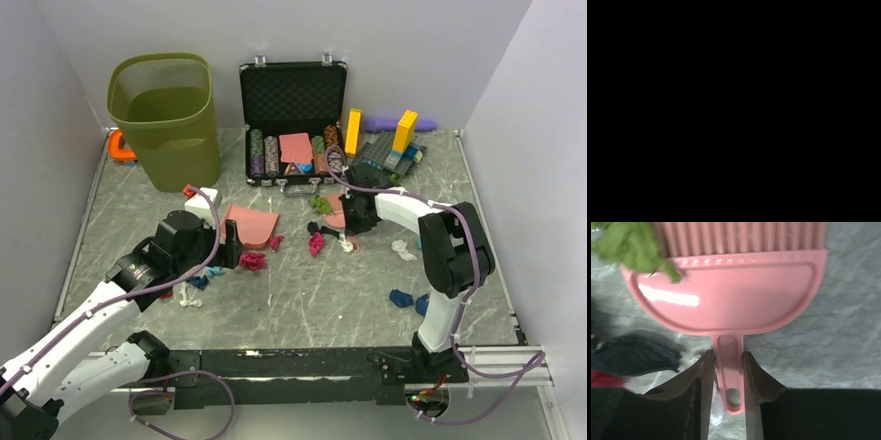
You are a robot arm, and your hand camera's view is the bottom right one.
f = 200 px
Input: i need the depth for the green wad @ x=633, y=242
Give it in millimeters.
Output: Around 106 millimeters
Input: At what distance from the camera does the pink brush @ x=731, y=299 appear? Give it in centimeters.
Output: Around 12.3 centimeters
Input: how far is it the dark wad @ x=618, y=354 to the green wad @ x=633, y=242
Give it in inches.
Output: Around 2.8 inches
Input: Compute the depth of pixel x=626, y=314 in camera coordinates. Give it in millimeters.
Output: Around 141 millimeters
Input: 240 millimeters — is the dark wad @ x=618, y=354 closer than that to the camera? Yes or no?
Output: Yes
